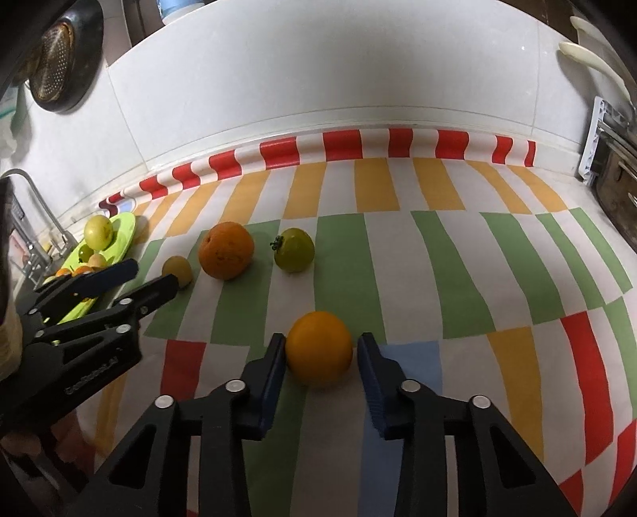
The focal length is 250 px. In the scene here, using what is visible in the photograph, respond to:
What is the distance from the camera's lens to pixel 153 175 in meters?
0.281

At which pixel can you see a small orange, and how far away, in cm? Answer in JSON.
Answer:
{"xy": [319, 348], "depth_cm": 10.3}

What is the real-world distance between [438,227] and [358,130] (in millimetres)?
148

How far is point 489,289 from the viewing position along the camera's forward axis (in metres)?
0.136

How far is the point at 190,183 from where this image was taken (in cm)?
29.5

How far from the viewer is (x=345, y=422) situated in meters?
0.103

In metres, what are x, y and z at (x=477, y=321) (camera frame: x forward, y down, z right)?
(0.124, 0.029, 0.093)

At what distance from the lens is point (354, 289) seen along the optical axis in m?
0.154

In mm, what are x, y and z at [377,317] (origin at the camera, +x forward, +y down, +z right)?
(138, 25, 32)

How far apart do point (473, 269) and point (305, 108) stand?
0.817 ft

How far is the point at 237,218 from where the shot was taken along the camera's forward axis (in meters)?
0.225

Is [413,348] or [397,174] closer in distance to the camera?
[413,348]

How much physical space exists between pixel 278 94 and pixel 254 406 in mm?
299

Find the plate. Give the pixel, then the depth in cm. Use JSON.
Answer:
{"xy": [123, 234], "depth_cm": 23.7}

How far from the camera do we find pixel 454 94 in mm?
206

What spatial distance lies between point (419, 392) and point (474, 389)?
0.194 ft

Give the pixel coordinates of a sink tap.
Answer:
[51, 215]

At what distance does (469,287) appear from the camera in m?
0.140

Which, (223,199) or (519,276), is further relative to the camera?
(223,199)

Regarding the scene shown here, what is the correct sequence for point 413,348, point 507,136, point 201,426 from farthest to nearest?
point 507,136 → point 413,348 → point 201,426
